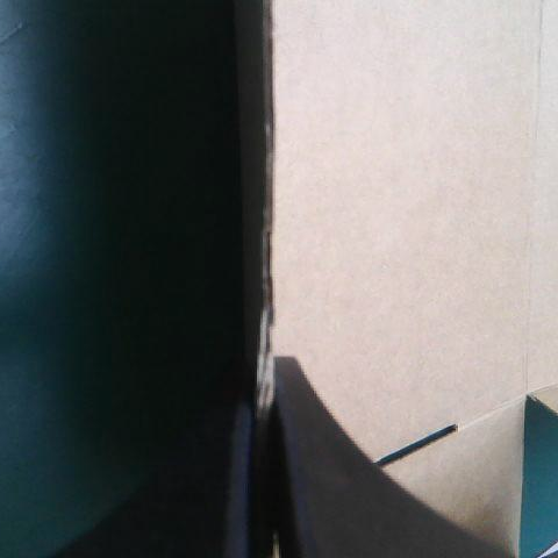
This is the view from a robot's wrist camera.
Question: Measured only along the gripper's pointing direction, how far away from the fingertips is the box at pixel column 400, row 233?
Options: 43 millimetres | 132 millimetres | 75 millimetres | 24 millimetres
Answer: 132 millimetres

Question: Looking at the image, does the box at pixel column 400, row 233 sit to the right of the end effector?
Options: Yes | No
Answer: Yes

